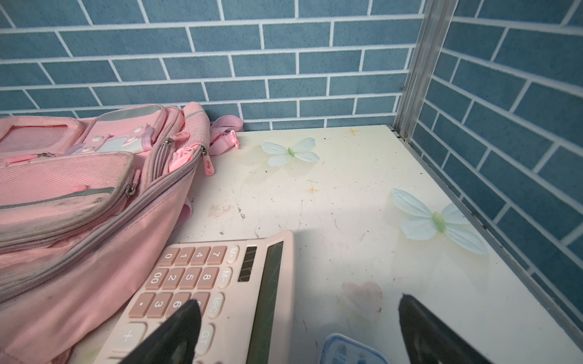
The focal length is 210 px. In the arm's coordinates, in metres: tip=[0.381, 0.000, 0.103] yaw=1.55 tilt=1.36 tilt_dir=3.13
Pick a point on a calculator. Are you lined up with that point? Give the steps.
Calculator: at (237, 276)
Where the gripper would land if lowered vertically: below the image
Offset right in the image: about -0.051 m
Offset up in the image: about 0.054 m
Image right, in the arm's axes = (cos(yaw), sin(yaw)) = (cos(1.55), sin(1.55)) = (0.021, 1.000)
Image up, in the arm's axes = (-sin(yaw), cos(yaw)) = (-1.000, 0.021)
Move = offset right * image right + offset up * image up = -0.051 * (0.021, 1.000) + 0.054 * (-1.000, 0.021) = (-0.055, -0.050) m
Target = tip + move = (0.381, 0.000) + (-0.055, -0.050) = (0.326, -0.050) m
Length of the move = sqrt((-0.055)^2 + (-0.050)^2) = 0.074 m
Lined up (within 0.02 m)? 0.074 >= 0.02, so no
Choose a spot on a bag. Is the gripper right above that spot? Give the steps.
Bag: at (96, 178)
Where the gripper would land if lowered vertically: below the image
Offset right in the image: about -0.225 m
Offset up in the image: about 0.147 m
Image right, in the arm's axes = (cos(yaw), sin(yaw)) = (cos(1.55), sin(1.55)) = (0.021, 1.000)
Image up, in the arm's axes = (-sin(yaw), cos(yaw)) = (-1.000, 0.021)
Move = offset right * image right + offset up * image up = -0.225 * (0.021, 1.000) + 0.147 * (-1.000, 0.021) = (-0.152, -0.222) m
Target = tip + move = (0.381, 0.000) + (-0.152, -0.222) = (0.229, -0.222) m
Length of the move = sqrt((-0.152)^2 + (-0.222)^2) = 0.269 m
Lined up (within 0.02 m)? 0.269 >= 0.02, so no
